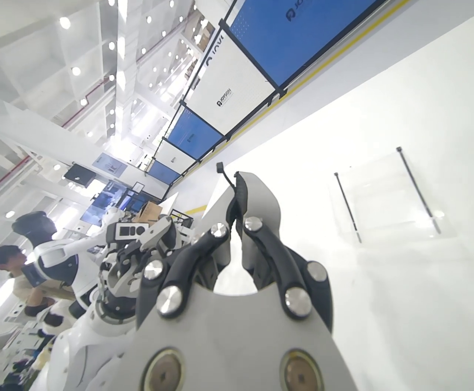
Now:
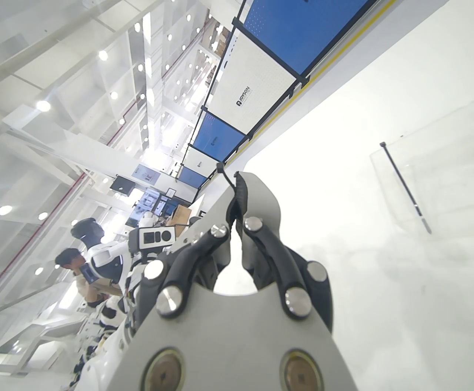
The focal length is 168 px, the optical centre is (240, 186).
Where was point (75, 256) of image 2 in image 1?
[14, 254]
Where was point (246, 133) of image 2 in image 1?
[224, 134]
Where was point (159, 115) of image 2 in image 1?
[130, 101]
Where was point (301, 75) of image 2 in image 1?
[279, 87]
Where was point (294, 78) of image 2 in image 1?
[273, 88]
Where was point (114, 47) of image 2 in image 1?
[80, 16]
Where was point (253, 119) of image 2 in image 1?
[232, 121]
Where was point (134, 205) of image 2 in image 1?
[93, 198]
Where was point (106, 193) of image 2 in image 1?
[56, 182]
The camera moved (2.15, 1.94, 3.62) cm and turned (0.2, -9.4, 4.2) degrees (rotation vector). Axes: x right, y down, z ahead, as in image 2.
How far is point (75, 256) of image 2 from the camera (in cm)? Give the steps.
In image 1: (14, 254)
Lens distortion: too large to triangulate
Depth by eye ≈ 173.3 cm
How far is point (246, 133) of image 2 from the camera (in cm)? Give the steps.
In image 1: (224, 134)
Lens distortion: small
With the camera's turn undone = (224, 134) rotated by (-0.2, 9.4, -4.2) degrees = (248, 135)
Parallax in x = 248 - 246 = 2 px, too small to triangulate
Depth by eye ≈ 313.2 cm
